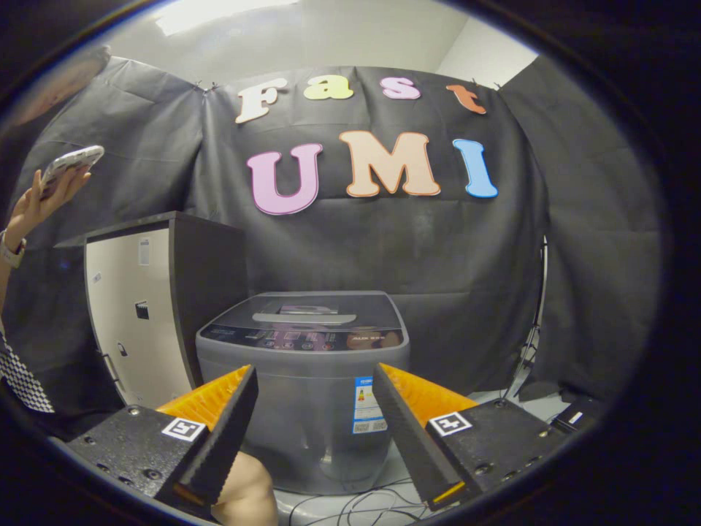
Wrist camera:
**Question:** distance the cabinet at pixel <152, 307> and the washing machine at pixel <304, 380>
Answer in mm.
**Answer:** about 279mm

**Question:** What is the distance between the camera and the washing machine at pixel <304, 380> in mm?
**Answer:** about 270mm

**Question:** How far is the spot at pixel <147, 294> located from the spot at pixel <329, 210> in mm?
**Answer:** about 623mm

